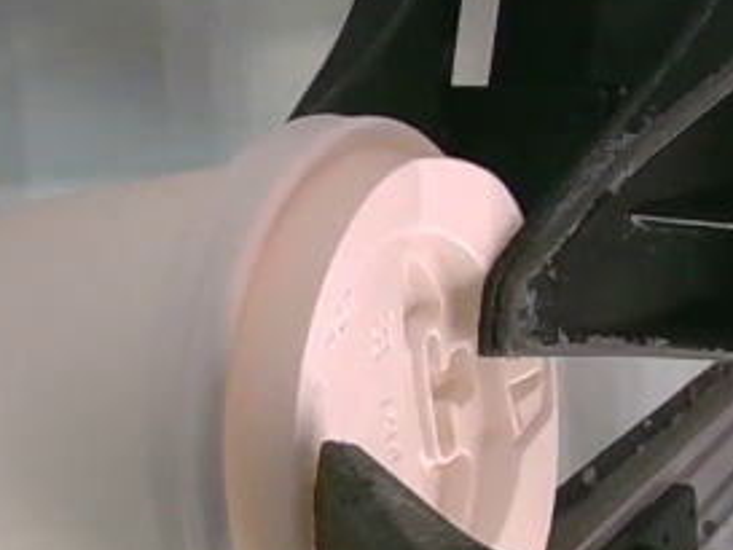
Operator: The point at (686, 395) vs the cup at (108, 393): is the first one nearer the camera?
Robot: No.
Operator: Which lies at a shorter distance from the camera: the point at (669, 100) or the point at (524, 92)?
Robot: point at (669, 100)
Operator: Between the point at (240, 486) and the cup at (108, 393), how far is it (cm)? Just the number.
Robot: 2.4
